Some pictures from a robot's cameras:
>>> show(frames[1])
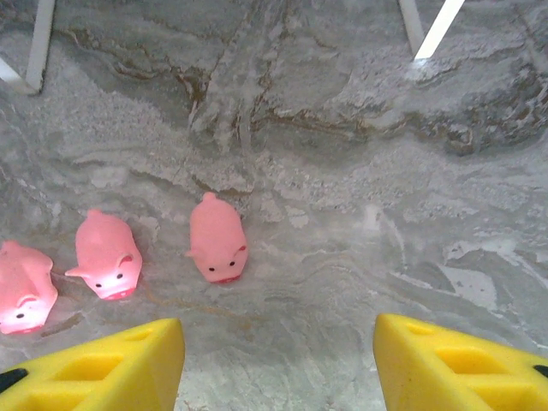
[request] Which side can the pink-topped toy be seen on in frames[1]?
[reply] left
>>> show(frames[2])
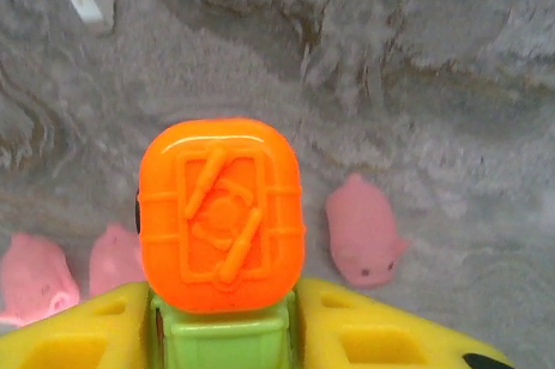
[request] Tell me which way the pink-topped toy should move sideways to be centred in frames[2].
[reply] left
